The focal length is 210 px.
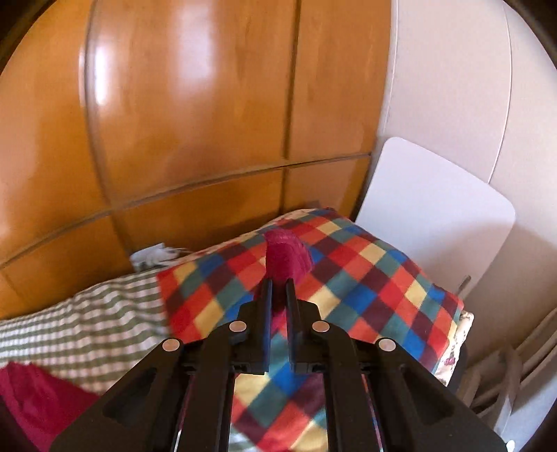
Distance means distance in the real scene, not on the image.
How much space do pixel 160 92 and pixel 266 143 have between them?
0.228 metres

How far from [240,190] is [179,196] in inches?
5.00

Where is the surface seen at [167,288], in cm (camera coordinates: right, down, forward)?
(-18.9, 9.5, 32.0)

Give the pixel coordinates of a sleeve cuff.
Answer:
[287,259]

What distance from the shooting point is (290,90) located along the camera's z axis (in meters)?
0.348

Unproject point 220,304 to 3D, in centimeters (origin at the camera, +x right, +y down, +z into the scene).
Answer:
(-8.1, 10.2, 27.9)

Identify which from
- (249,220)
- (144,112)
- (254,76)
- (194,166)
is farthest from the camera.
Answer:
(249,220)

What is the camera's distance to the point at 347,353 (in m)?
0.060

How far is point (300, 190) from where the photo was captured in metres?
0.535

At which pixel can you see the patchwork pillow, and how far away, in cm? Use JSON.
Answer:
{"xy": [366, 285], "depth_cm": 33.4}

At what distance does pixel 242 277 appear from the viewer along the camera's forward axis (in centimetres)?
31.5

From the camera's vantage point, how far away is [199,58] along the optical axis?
0.234 m

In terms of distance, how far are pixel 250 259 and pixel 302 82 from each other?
0.351m

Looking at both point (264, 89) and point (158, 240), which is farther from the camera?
point (158, 240)

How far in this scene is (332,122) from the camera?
17.82 inches

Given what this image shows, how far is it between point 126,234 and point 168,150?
18.9 cm

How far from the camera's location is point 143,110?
0.244 meters

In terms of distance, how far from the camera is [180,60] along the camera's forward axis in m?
0.221

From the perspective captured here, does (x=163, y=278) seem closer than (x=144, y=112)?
No
